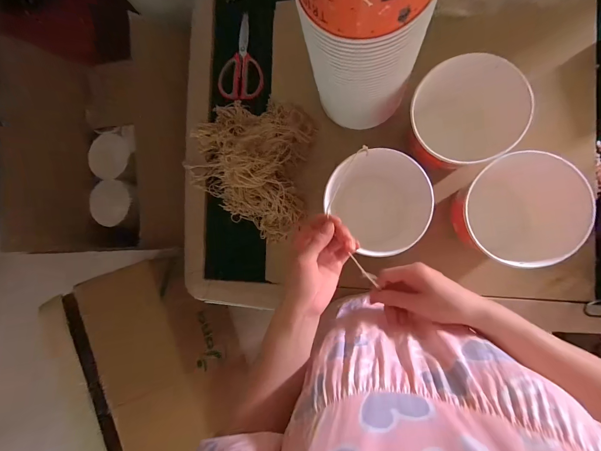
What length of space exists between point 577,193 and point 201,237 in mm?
651

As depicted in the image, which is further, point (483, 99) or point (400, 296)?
point (483, 99)

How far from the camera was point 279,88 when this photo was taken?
2.025ft

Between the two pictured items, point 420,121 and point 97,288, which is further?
point 97,288

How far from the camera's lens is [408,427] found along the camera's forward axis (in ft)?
0.757

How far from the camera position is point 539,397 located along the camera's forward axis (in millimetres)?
243

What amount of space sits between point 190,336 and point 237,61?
938 millimetres

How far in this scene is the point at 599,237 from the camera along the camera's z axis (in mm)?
514

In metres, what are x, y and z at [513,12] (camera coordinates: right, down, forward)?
(0.394, -0.394, 0.547)

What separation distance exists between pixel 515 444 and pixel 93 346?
1.089m

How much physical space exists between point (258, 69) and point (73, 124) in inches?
29.28

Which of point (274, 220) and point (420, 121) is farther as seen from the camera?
point (274, 220)

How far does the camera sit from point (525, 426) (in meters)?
0.224

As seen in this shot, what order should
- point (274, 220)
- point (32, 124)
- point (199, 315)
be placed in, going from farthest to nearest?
point (199, 315) > point (32, 124) > point (274, 220)

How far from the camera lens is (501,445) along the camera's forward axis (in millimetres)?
213

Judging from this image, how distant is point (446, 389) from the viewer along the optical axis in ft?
0.869

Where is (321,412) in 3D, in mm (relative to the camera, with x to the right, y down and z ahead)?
(18, 163, 257)

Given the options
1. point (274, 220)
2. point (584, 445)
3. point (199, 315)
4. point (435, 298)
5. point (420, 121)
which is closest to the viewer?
point (584, 445)

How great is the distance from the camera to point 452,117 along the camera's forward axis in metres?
0.503

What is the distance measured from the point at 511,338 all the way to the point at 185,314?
3.431 ft

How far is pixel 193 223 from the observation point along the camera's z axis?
25.47 inches

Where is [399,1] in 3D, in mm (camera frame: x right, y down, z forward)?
(96, -216, 285)

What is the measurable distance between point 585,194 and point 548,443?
349 millimetres
